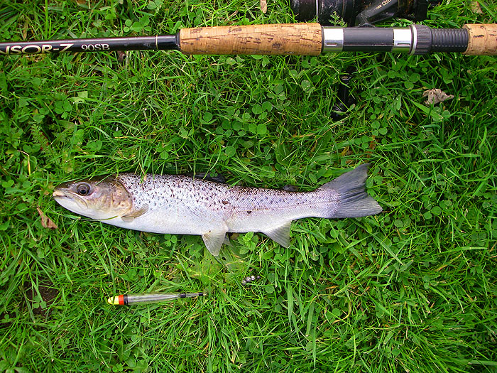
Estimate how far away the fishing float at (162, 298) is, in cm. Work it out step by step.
Opposite edges: (107, 300), (203, 295)
True size ≈ 9.6 cm
Size in the image = √((203 - 107)² + (300 - 295)²) = 96 px
Focal length ≈ 550 px
Depth = focal length · true size / size in the image = 550 · 9.6 / 96 = 55.0 cm
